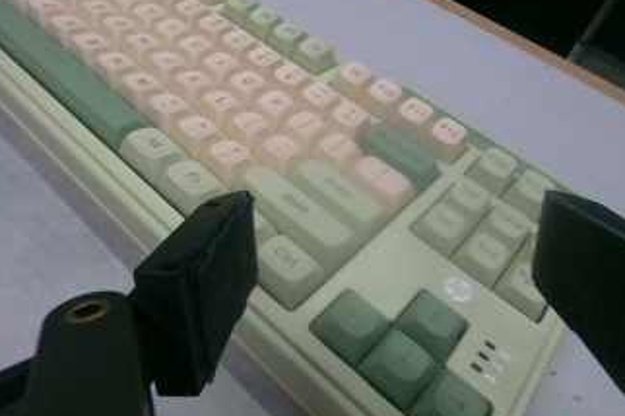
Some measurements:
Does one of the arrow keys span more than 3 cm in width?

no

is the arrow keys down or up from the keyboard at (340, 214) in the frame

down

